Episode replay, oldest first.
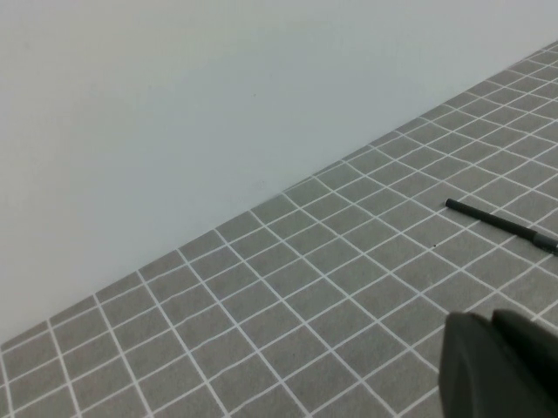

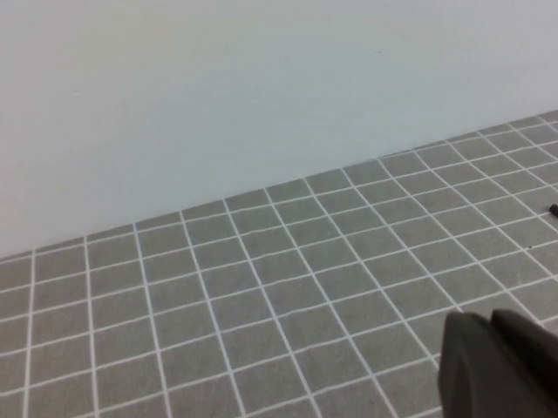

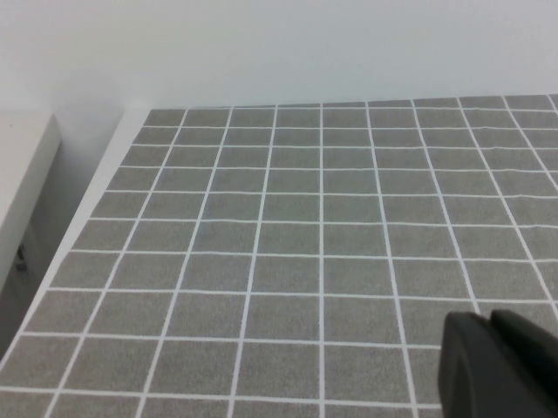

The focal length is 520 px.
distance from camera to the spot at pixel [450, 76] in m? 0.557
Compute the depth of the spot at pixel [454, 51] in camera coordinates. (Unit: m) 0.539
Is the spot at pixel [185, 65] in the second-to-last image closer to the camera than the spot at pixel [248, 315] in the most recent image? No
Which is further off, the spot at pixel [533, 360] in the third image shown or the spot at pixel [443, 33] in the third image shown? spot at pixel [443, 33] in the third image shown
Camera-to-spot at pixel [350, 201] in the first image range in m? 0.560
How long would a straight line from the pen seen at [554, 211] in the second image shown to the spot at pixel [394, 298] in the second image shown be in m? 0.193
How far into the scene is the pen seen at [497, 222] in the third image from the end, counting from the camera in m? 0.483
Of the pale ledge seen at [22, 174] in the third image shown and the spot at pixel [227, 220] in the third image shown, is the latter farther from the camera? No
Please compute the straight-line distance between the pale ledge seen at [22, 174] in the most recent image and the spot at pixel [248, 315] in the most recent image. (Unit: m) 0.281
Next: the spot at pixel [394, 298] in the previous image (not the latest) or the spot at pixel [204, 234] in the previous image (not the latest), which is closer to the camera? spot at pixel [394, 298] in the previous image (not the latest)
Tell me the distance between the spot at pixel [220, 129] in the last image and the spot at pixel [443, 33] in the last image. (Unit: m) 0.242
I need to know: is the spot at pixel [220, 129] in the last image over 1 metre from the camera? No
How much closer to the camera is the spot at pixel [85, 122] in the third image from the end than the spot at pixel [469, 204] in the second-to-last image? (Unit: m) 0.073
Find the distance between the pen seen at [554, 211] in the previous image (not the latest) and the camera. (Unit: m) 0.498
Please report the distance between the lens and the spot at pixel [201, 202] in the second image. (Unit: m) 0.556
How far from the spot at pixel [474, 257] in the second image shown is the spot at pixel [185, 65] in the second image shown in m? 0.301
